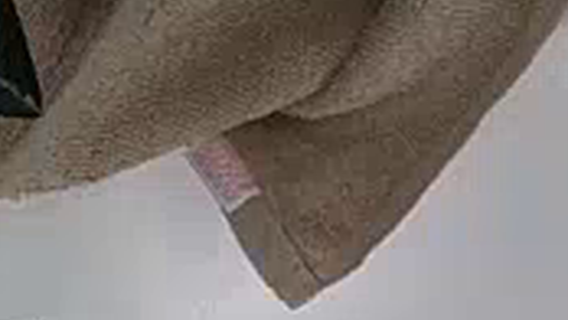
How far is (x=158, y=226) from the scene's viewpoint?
0.315 m

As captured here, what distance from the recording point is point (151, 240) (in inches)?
12.53

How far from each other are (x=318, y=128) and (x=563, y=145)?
4.94 inches

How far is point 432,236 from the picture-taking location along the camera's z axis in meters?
0.338

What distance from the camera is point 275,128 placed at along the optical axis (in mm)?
259

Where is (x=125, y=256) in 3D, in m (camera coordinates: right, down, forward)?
(-0.072, 0.044, 0.321)

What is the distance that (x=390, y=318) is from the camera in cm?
36.6

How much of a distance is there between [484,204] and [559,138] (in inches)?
1.75

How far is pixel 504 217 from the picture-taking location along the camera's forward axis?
1.102 feet

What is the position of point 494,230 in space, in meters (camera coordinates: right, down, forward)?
(0.102, 0.034, 0.340)

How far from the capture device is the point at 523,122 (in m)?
0.306

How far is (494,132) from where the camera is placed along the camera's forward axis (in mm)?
307
